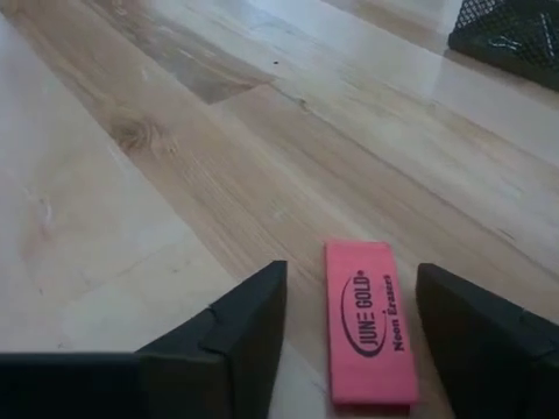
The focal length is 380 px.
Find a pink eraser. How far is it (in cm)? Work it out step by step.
Location: (372, 361)
Edge pixels: (328, 324), (404, 321)
Span in the image = √((404 - 328)² + (324 - 321)²) = 76 px
Actual span ≈ 1.7 cm
Distance from the camera = focal length · actual span / span in the image = 380 · 1.7 / 76 = 8.5 cm
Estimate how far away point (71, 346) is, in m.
0.08
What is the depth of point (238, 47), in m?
0.17
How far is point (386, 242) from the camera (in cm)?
9.9
